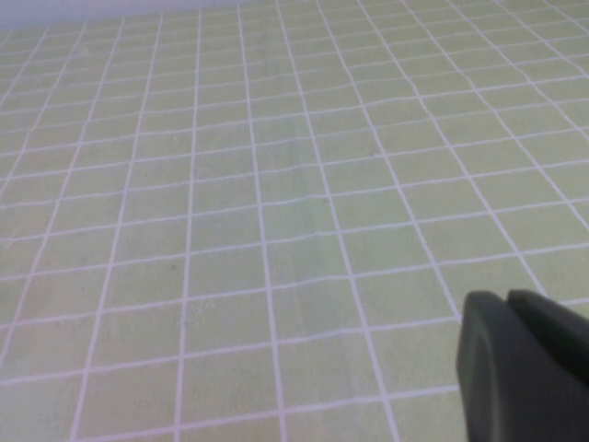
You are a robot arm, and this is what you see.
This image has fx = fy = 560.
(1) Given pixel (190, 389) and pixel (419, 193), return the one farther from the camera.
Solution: pixel (419, 193)
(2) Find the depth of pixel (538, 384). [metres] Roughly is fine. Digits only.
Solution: 0.08
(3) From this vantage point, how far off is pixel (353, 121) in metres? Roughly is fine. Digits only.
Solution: 0.47
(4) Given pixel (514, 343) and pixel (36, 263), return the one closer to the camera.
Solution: pixel (514, 343)
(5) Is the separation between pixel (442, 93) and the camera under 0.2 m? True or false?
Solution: false
